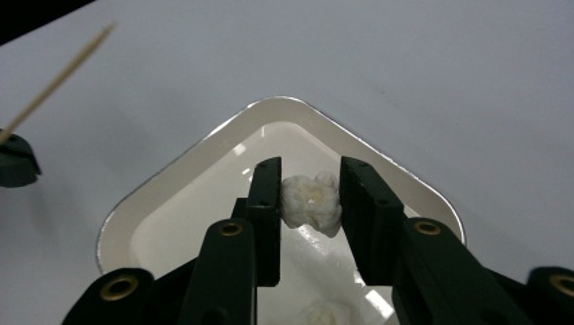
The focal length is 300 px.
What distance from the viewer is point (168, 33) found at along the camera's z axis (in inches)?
12.04

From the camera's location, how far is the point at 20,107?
0.274 meters

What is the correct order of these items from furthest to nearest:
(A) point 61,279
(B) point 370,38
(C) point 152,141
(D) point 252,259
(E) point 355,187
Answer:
(B) point 370,38 > (C) point 152,141 > (A) point 61,279 > (E) point 355,187 > (D) point 252,259

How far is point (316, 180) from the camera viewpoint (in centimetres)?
10.0

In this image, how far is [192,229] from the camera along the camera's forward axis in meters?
0.174

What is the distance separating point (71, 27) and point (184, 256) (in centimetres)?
34.6

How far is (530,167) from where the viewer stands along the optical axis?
0.528 ft

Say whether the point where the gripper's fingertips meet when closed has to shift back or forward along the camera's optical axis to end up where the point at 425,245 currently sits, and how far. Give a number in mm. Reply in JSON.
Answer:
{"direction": "back", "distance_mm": 49}

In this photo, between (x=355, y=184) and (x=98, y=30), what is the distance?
0.377m

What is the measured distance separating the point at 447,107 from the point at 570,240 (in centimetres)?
9.5

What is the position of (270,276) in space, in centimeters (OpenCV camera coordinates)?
(-0.4, 3.0, 7.8)

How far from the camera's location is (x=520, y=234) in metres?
0.143

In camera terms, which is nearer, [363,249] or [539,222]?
[363,249]

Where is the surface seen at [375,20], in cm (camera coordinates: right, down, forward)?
(7.8, -12.4, 25.7)

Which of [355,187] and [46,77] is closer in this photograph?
[355,187]

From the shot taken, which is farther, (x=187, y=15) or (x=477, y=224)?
(x=187, y=15)

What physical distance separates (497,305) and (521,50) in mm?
233

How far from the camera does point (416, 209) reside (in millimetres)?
153

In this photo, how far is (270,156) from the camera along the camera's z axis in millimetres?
193

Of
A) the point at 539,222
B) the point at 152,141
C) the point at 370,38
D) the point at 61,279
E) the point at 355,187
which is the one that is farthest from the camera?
the point at 370,38

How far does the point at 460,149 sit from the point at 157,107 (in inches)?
8.86

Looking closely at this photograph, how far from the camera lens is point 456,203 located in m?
0.157

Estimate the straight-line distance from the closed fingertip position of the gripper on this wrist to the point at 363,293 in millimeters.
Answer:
68

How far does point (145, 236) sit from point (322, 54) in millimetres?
189

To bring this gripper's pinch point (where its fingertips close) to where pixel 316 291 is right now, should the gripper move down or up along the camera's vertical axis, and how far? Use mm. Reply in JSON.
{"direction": "down", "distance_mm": 57}

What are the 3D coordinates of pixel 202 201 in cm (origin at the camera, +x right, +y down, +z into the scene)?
(-5.2, 2.4, 18.4)

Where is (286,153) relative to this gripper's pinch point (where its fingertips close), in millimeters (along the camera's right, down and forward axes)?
(-9, -12, 80)
